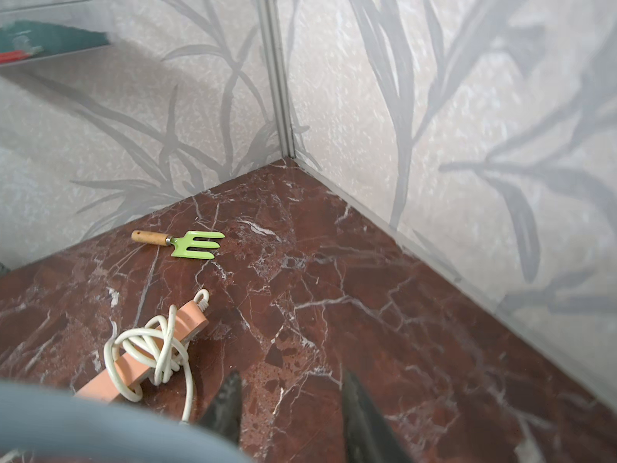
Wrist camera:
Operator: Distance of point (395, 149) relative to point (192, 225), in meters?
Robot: Looks like 0.429 m.
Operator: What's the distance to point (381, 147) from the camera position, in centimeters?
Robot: Approximately 46.4 cm.
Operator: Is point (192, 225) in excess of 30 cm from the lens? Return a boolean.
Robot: true
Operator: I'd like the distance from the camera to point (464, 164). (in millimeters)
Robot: 355 mm.
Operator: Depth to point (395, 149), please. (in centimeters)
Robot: It's 44.2 cm away.
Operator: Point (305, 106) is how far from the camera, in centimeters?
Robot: Estimated at 61.2 cm.
